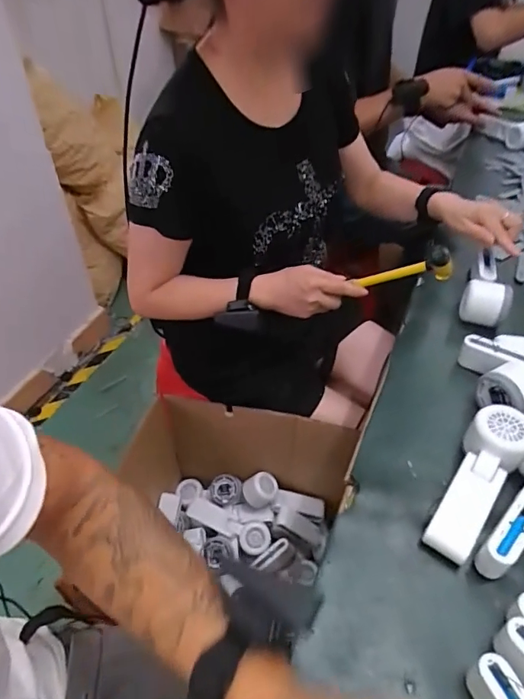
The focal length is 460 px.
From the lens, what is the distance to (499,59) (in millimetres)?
1487

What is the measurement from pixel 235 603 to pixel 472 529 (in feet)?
0.776

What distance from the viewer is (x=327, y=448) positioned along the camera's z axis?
804mm

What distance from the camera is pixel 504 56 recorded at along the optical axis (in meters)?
1.504

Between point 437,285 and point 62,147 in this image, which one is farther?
point 62,147

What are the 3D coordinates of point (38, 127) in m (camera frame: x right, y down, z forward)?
(-0.543, -0.538, 1.114)

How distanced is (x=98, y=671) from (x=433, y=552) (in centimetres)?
37.1

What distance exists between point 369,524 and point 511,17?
140.6cm

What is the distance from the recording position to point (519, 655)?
354 mm

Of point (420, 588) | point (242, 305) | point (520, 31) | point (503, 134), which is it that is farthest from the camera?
point (520, 31)

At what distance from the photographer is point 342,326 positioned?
869 mm

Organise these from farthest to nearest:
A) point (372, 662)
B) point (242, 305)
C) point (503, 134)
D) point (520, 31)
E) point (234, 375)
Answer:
1. point (520, 31)
2. point (503, 134)
3. point (234, 375)
4. point (242, 305)
5. point (372, 662)

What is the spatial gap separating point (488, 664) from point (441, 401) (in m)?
0.285

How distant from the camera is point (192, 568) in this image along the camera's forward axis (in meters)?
0.339

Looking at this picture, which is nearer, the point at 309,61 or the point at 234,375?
the point at 309,61

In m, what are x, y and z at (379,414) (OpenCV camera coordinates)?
(0.139, 0.078, 0.545)

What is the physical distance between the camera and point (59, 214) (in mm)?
1224

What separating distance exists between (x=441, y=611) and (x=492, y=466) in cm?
14.4

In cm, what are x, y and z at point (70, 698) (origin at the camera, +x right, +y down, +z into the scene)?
(-18.8, 34.3, 45.3)

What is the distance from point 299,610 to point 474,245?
2.111 feet

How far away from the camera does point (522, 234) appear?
30.61 inches

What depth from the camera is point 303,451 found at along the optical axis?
83.8cm

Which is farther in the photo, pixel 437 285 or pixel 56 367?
pixel 56 367
